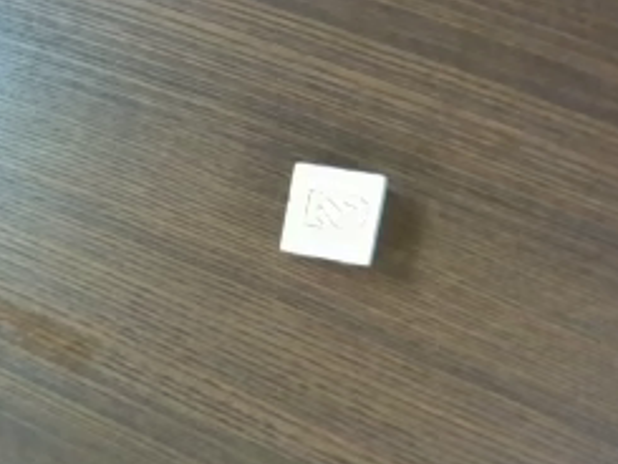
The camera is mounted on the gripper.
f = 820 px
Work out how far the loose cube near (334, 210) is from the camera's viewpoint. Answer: 29 cm
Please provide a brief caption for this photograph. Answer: White block on a wooden surface
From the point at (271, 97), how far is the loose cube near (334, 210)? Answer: 6 cm
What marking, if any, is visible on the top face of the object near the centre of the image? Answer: A faint, outlined marking that is difficult to make out is visible on its top face.
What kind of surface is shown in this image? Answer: The surface is dark brown and has a wood-grain finish.
